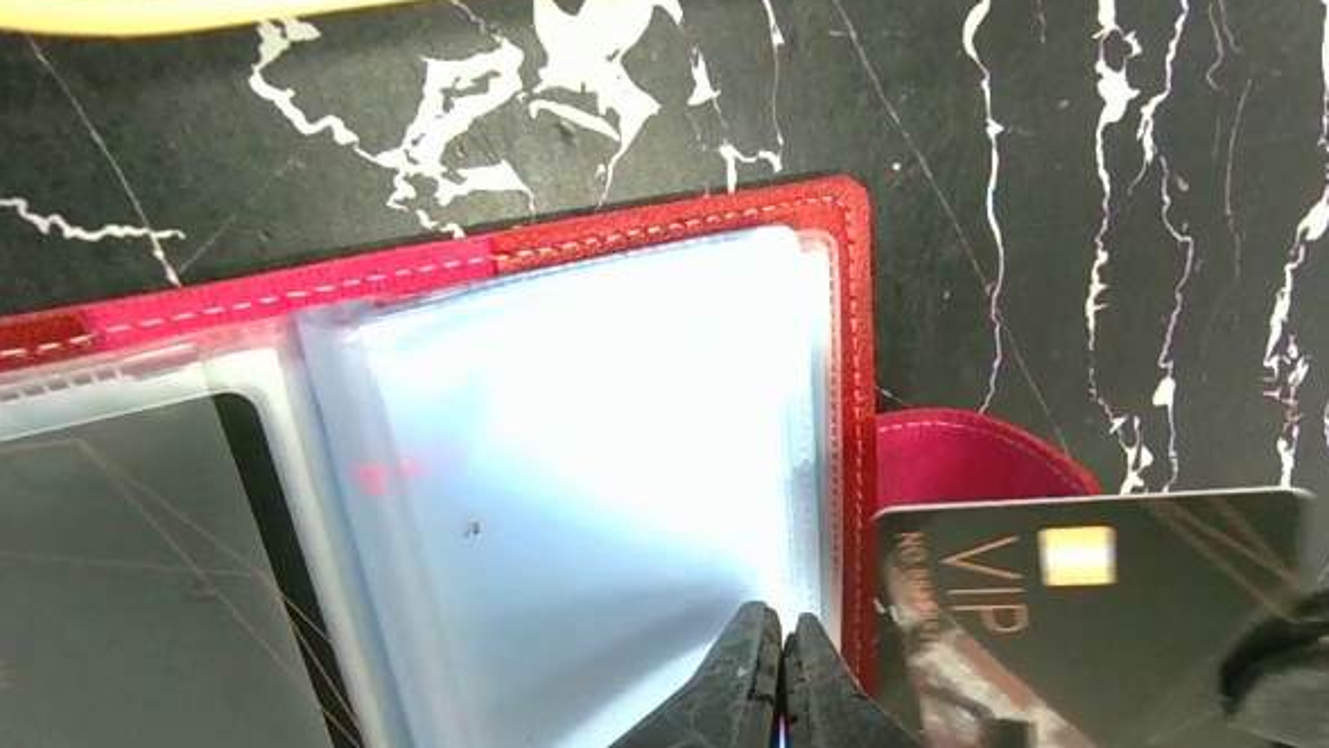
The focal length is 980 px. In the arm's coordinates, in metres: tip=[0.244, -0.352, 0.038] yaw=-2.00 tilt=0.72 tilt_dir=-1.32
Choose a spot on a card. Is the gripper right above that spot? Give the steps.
Card: pixel (1067, 606)
Spot straight below the gripper: (747, 595)
Error right in the picture ~ 0.028 m
Error up in the picture ~ 0.008 m
Picture right, in the arm's axes = (cos(yaw), sin(yaw)) = (cos(-2.00), sin(-2.00)) = (-0.416, -0.909)
Picture up, in the arm's axes = (-sin(yaw), cos(yaw)) = (0.909, -0.416)
Move = error right * picture right + error up * picture up = 0.028 * (-0.416, -0.909) + 0.008 * (0.909, -0.416) = (-0.004, -0.029) m
Goal = tip + move = (0.244, -0.352) + (-0.004, -0.029) = (0.240, -0.381) m
Length of the move = sqrt((-0.004)**2 + (-0.029)**2) = 0.029 m
Lined up (within 0.02 m)? 0.029 >= 0.02, so no
